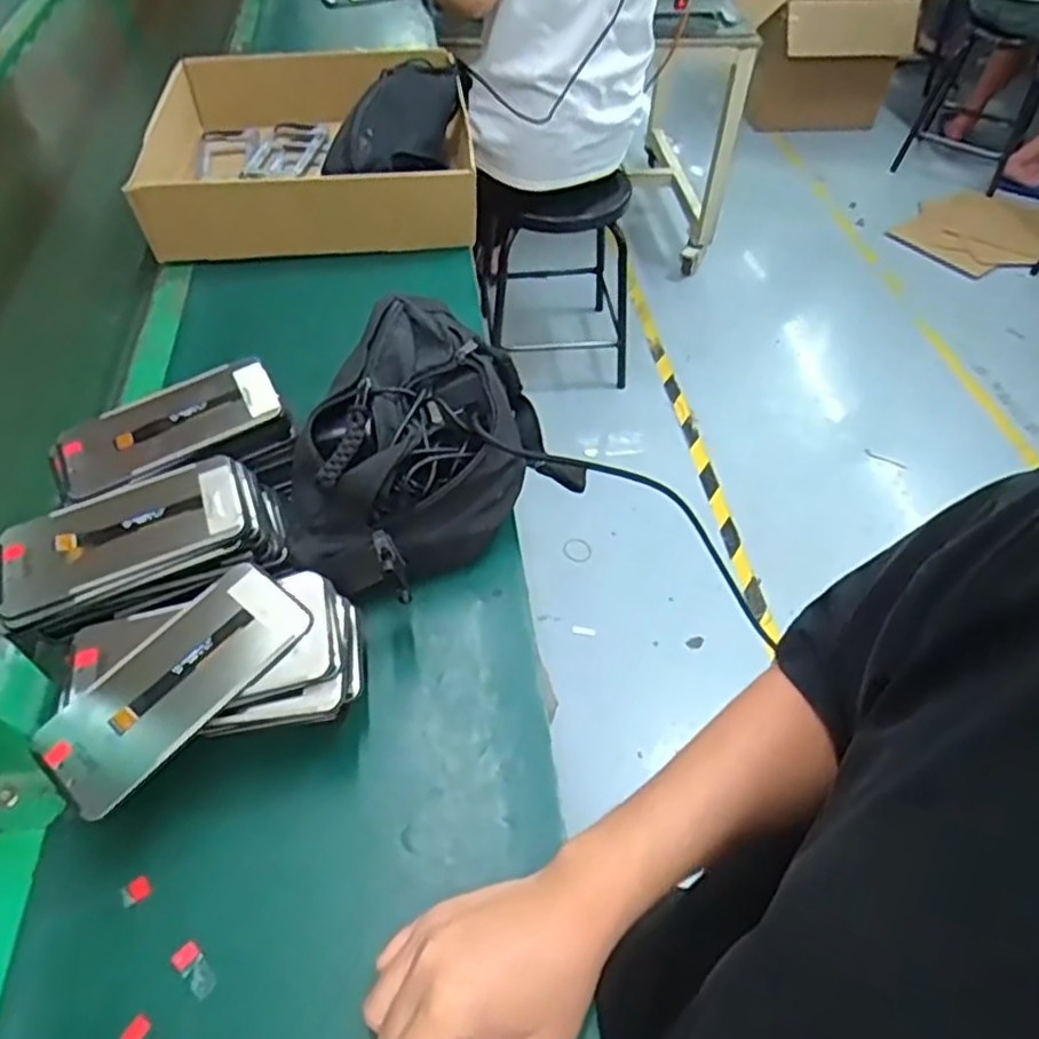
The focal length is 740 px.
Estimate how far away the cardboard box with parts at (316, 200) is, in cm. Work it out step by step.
Edge pixels: (123, 187), (476, 171)
Real size: about 42.4 cm
Apparent size = sqrt((476 - 123)^2 + (187 - 171)^2) = 353 px
Depth = focal length * real size / apparent size = 740 * 42.4 / 353 = 88.9 cm
